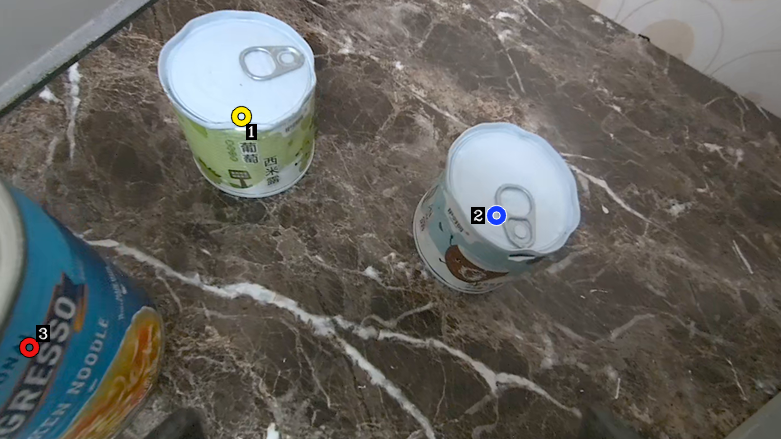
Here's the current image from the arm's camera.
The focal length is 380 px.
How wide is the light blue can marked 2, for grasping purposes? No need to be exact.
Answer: To fit around the light blue can marked 2, the fingers should spread 0.07 m.
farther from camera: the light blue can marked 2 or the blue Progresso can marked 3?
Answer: Of the two, the light blue can marked 2 and the blue Progresso can marked 3, the farther is the light blue can.
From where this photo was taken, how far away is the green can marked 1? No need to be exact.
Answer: The image puts the green can marked 1 at a depth of 0.18 m.
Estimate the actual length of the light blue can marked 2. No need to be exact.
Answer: The longest visible dimension of the light blue can marked 2 is 0.10 m.
